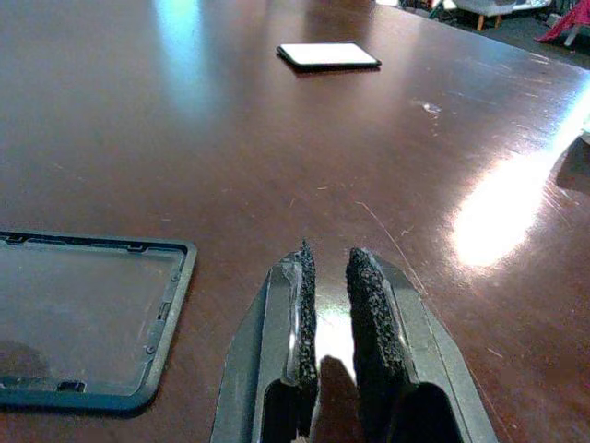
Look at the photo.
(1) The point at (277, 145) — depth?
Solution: 22.5 centimeters or so.
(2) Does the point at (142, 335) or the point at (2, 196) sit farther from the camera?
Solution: It would be the point at (2, 196).
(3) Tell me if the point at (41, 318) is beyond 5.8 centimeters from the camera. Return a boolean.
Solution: True
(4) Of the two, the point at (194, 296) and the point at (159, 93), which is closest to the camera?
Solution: I'd say the point at (194, 296).
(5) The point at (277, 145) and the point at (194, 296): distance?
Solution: Straight line: 11.7 centimeters.
